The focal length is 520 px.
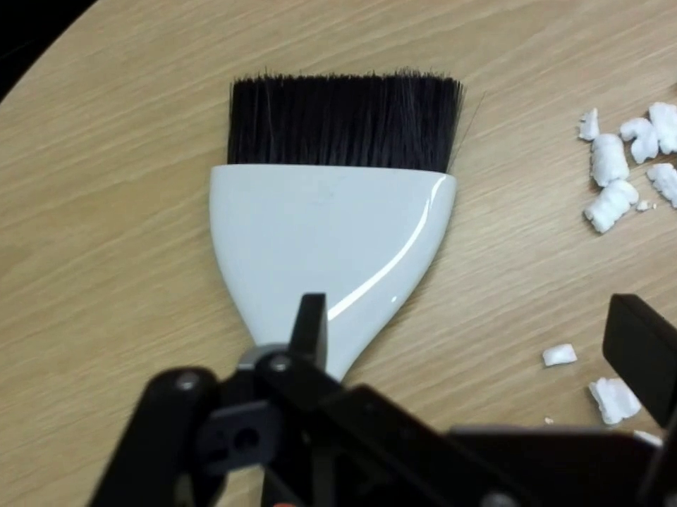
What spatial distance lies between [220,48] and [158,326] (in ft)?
0.627

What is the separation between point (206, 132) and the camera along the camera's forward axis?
1.149 ft

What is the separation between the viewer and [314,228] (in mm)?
284

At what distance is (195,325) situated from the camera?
12.85 inches

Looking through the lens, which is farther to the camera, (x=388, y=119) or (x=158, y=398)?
(x=388, y=119)

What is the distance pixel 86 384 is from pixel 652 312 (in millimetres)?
321

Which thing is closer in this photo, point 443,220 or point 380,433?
point 380,433

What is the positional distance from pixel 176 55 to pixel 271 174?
5.40 inches

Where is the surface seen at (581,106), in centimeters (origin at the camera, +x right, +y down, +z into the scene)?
(14.3, -8.7, 29.7)

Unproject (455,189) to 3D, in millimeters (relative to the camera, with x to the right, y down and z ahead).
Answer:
(66, -36, 289)

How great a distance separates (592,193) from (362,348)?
15.7 cm

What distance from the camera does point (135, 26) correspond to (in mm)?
378

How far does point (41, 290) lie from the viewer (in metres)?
0.354

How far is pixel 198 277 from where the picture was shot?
332 millimetres

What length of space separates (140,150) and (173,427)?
0.300m

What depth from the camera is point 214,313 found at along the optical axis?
32.5 cm

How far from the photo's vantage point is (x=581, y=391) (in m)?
0.270

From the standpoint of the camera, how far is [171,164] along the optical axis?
35.1 cm

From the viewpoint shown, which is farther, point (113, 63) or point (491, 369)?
point (113, 63)

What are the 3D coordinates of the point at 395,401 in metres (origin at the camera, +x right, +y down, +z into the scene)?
(0.032, 0.083, 0.290)

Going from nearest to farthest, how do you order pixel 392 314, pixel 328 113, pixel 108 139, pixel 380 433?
pixel 380 433 → pixel 392 314 → pixel 328 113 → pixel 108 139

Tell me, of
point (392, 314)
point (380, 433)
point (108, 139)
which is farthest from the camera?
point (108, 139)

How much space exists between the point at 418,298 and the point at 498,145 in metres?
0.103
